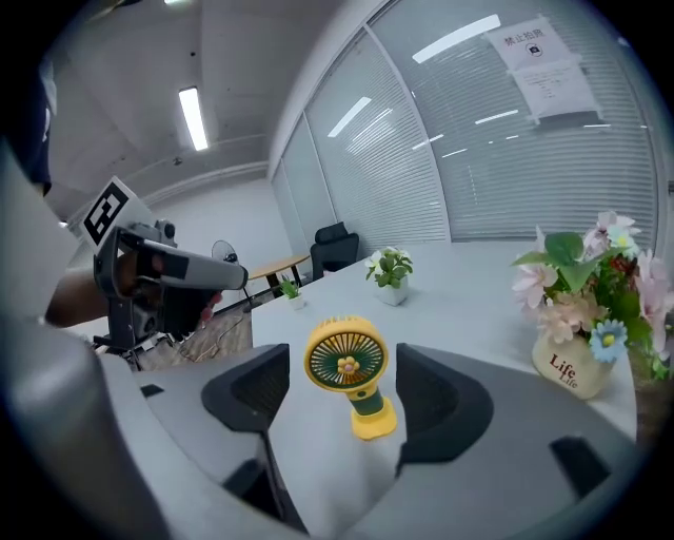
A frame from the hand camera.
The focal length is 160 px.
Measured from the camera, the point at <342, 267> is 1.3 m away.
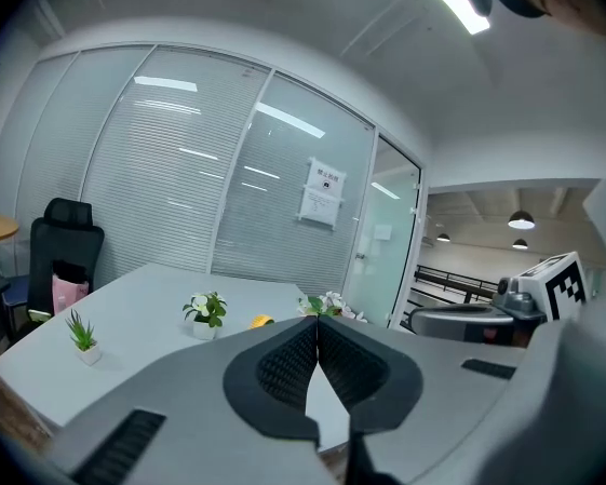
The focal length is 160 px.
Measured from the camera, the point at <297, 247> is 1.2 m away.
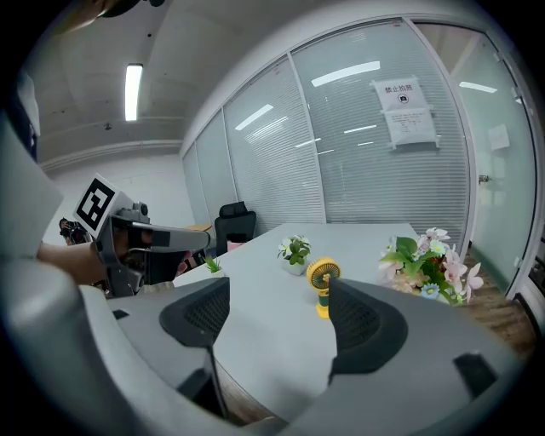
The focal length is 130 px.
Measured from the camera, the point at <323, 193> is 0.9 m away.
